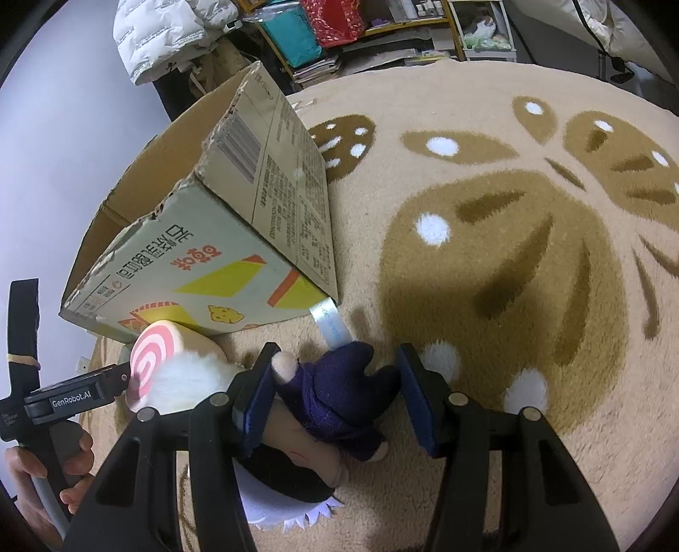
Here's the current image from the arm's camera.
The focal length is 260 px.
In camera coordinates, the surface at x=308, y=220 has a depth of 13.8 centimeters.
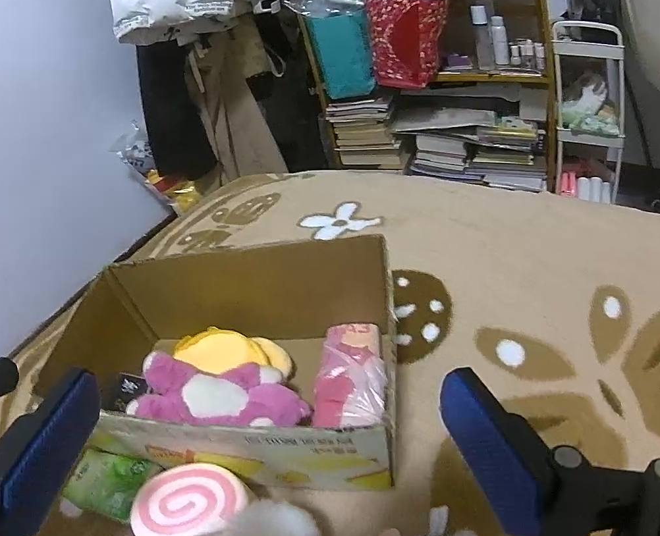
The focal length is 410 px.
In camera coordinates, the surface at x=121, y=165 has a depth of 121.6 centimeters.
